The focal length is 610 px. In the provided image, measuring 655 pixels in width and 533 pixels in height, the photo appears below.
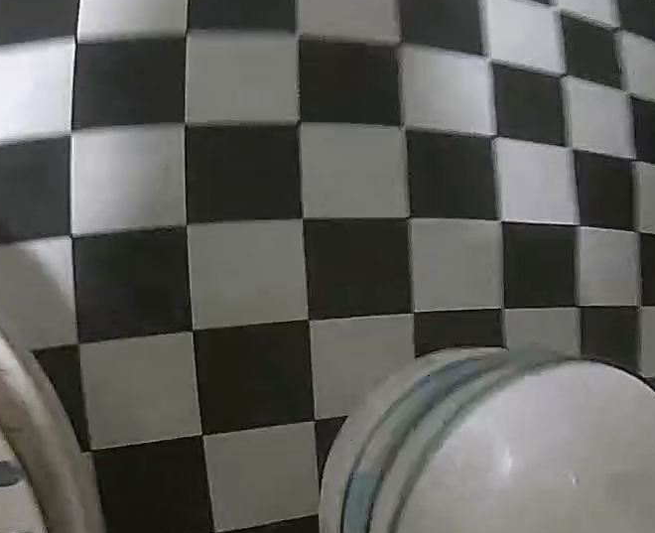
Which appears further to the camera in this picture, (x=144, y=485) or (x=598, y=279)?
(x=598, y=279)

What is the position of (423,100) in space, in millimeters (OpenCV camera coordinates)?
(43, -80, 281)

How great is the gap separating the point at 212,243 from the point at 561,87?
0.200 meters

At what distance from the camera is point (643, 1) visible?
332mm

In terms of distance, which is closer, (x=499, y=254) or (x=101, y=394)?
(x=101, y=394)

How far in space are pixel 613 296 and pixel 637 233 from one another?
4.2 cm

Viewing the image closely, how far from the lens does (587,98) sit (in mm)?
312

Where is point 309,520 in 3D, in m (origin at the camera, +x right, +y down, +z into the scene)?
(-0.009, 0.111, 0.254)

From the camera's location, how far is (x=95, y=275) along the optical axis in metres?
0.232

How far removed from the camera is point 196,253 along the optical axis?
0.805 ft

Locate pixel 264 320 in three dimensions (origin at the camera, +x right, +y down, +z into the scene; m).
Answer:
(-0.026, 0.022, 0.252)

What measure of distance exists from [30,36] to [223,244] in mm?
130

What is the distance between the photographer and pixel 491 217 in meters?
0.289

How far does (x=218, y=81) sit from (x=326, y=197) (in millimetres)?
69

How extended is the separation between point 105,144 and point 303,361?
0.124m

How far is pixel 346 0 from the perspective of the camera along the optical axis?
270mm

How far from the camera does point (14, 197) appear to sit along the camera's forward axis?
224 millimetres

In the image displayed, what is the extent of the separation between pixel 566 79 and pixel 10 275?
28.3 centimetres

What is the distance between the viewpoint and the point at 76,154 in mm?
234

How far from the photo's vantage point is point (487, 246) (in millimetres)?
287

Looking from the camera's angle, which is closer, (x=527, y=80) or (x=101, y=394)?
(x=101, y=394)
